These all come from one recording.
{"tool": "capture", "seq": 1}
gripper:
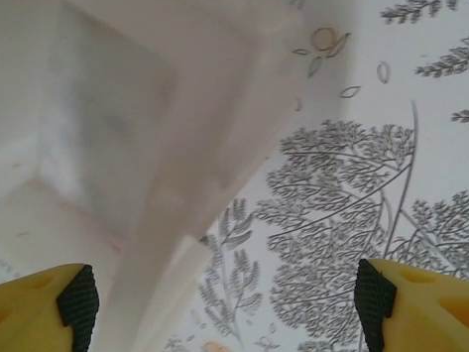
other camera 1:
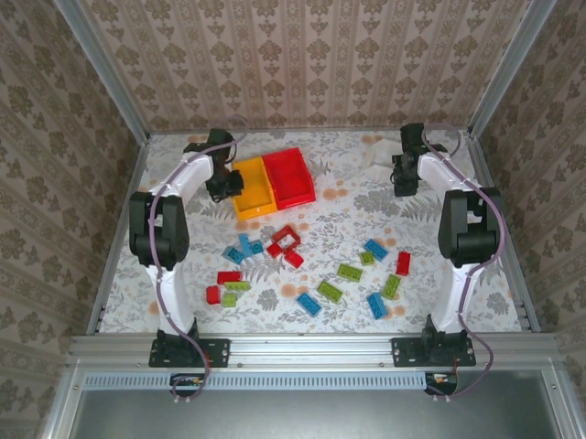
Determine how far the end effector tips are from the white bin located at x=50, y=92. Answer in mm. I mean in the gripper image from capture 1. 143mm
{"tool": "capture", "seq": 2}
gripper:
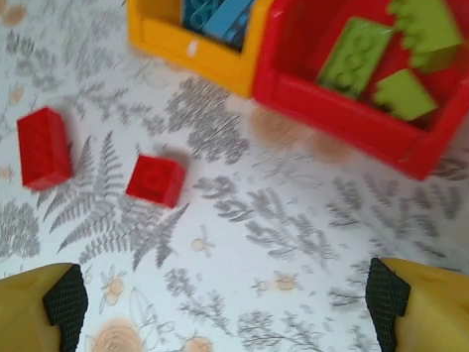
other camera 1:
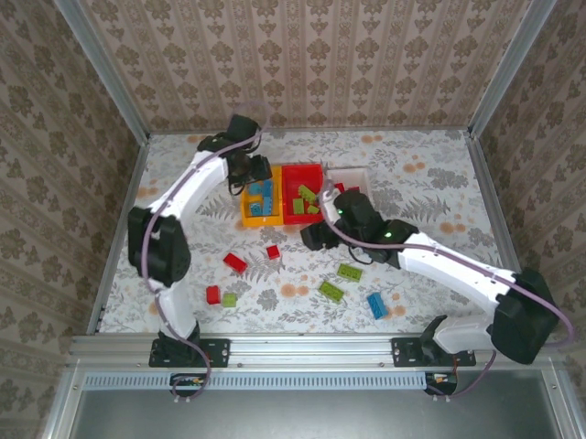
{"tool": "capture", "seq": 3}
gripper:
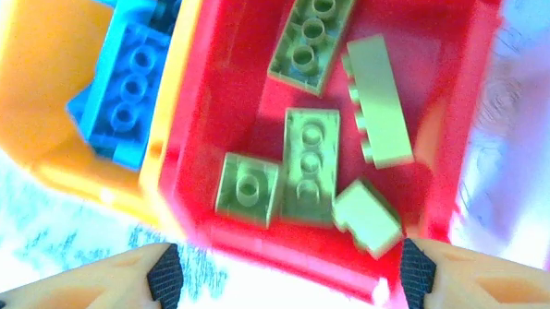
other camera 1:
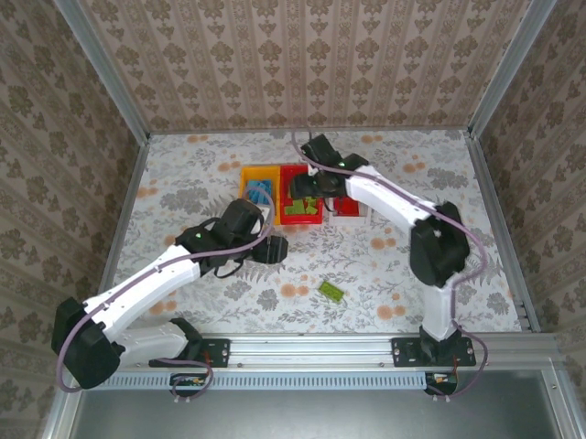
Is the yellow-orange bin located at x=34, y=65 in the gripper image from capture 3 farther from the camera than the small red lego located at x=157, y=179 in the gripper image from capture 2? no
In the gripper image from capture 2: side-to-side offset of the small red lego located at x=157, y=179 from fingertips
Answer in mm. left 45mm
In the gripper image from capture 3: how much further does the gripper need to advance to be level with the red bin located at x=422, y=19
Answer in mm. 142mm
